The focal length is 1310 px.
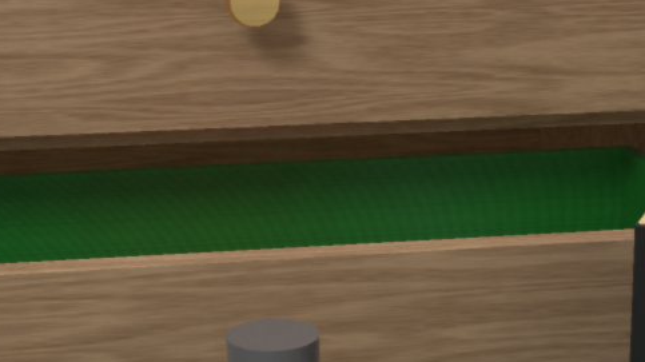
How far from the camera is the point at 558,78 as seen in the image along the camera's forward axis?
69.3cm

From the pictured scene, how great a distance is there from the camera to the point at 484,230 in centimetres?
78.4

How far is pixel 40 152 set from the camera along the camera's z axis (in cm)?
94.0

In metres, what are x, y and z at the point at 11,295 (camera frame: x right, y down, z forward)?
(-0.114, 0.042, 0.478)

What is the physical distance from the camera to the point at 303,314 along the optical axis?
0.49 metres

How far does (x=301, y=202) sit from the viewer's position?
0.76m

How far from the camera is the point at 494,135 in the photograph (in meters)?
0.98

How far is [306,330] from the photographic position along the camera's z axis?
422mm

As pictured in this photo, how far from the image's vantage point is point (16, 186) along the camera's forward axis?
73.8 centimetres

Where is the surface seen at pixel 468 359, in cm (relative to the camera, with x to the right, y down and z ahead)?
(5.7, 7.0, 50.9)

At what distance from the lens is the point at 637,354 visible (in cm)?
42.5
